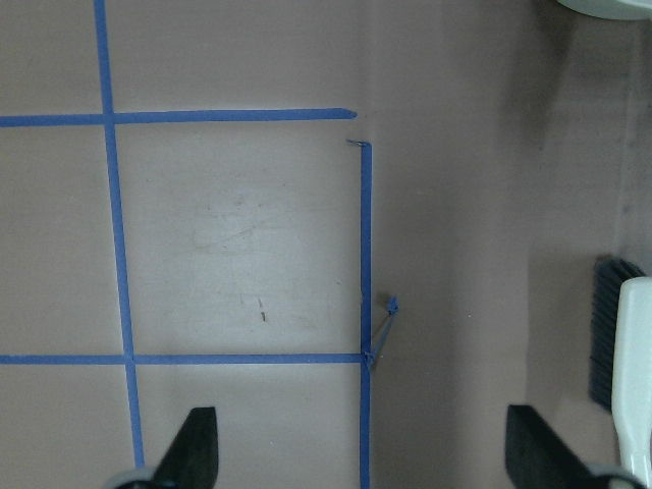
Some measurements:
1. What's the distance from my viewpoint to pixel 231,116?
0.440 metres
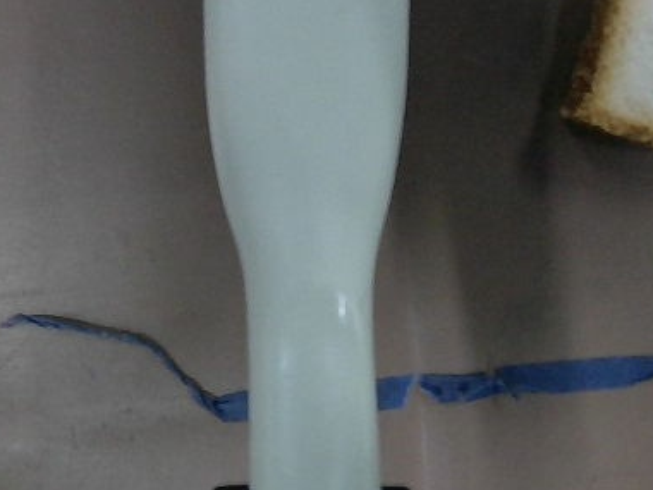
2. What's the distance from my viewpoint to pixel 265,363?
0.143 metres
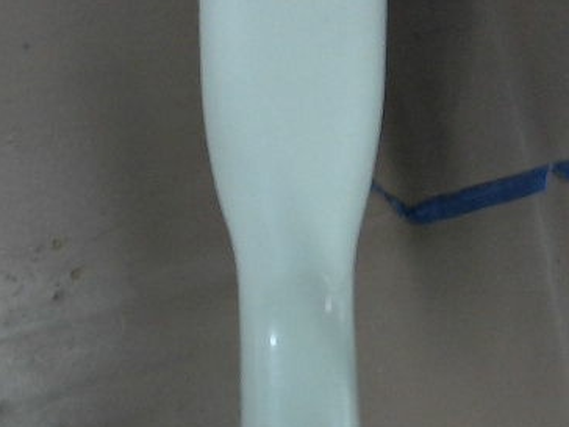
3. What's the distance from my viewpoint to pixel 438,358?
0.313 metres
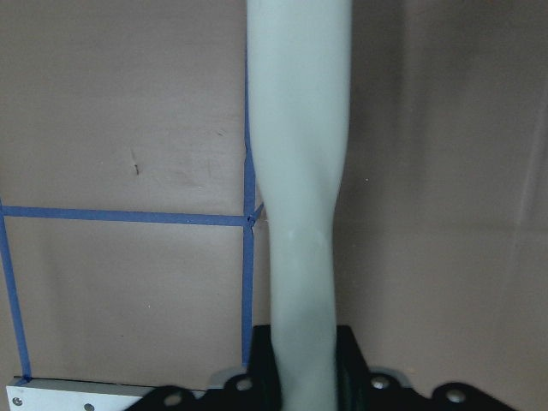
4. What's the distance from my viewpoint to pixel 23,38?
0.332 metres
